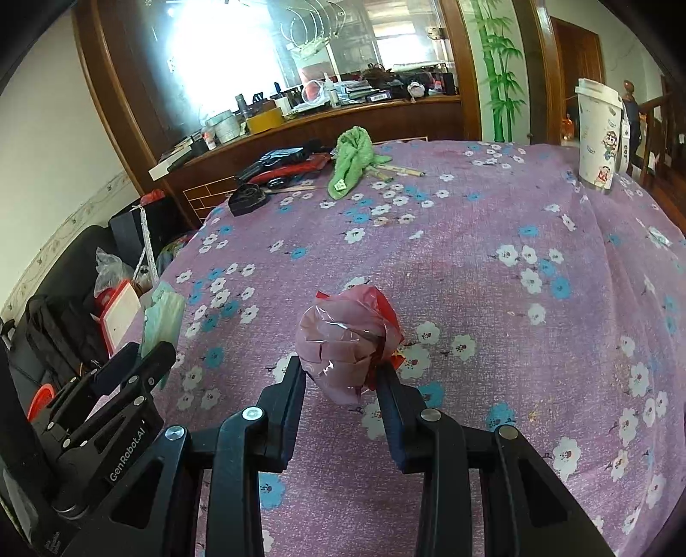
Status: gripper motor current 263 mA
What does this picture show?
It shows a robotic gripper holding a crumpled pink and red wrapper over a purple floral cloth in a cluttered room.
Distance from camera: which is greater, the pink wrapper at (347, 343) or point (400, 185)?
point (400, 185)
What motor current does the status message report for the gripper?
The gripper motor current is reported as 263 mA.
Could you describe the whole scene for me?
A black two-fingered gripper holds a crumpled pink and red wrapper above a bed-like surface covered in purple cloth with white and blue flowers. Further back are a green cloth, some dark and red items and a white patterned cup with a lid. Behind them is a wooden ledge cluttered with small objects under a large reflective panel, with a green bamboo design beside it.
